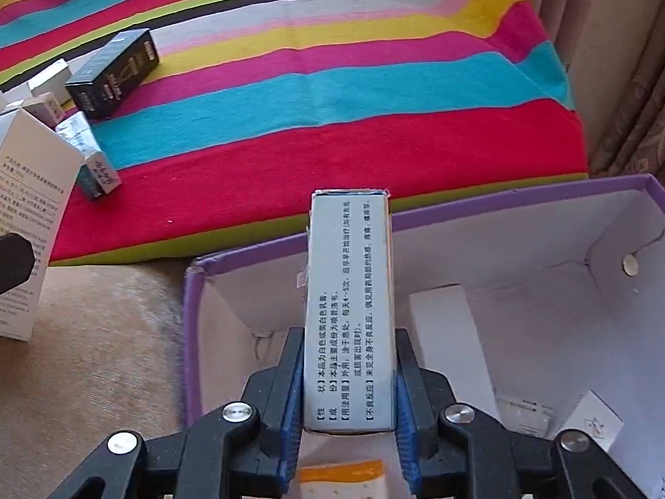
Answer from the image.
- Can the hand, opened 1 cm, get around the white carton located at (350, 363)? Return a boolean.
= False
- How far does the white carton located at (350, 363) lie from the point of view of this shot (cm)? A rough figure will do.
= 10
